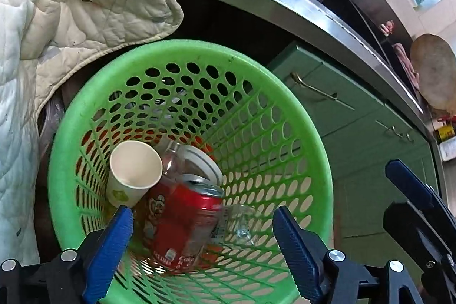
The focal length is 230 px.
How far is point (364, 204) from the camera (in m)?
0.961
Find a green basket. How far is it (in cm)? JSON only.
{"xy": [204, 94], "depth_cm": 27.6}
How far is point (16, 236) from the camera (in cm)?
14.4
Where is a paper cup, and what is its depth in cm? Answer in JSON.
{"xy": [136, 165], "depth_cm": 28.1}
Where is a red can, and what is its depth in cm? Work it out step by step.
Pixel: (189, 218)
Edge pixels: (163, 212), (210, 235)
Apparent span = √((210 - 163)² + (235 - 212)²) = 52 px
Physical span ≈ 6.1 cm
Distance from the camera = focal length × physical span / apparent span = 230 × 6.1 / 52 = 27.0 cm
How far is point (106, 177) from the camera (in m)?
0.278
